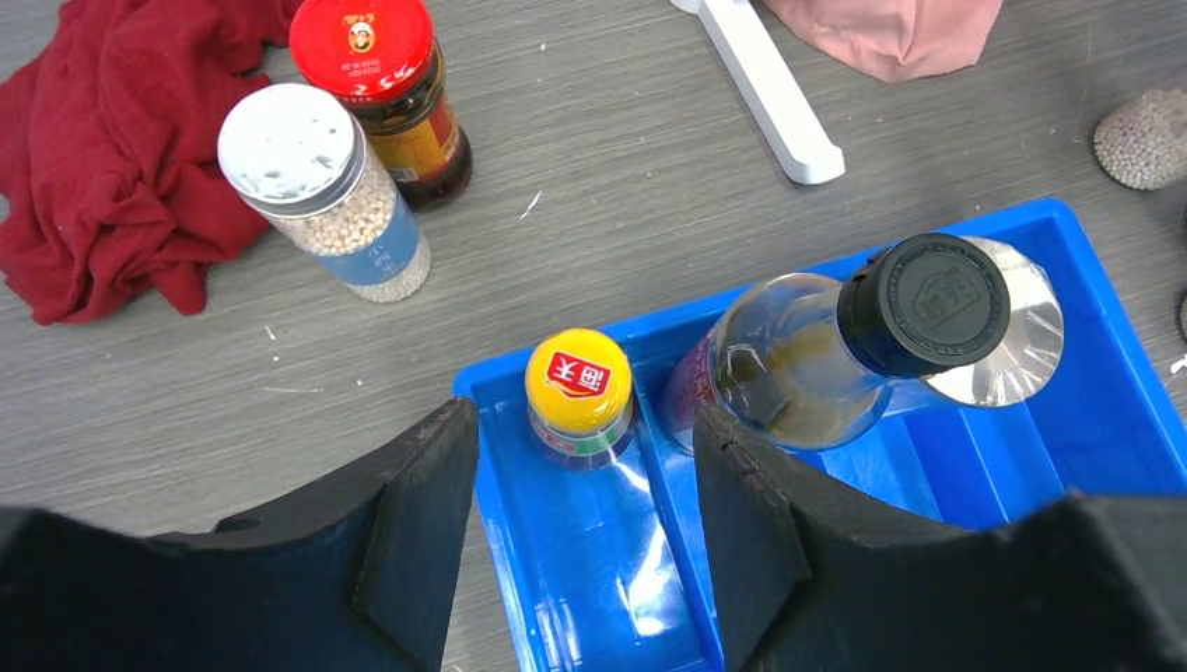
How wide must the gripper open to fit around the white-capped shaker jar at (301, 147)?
5.7cm

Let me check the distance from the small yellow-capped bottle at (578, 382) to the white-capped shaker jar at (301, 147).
16.3cm

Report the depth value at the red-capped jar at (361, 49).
27.6cm

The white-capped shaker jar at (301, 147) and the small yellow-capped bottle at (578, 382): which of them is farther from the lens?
The white-capped shaker jar

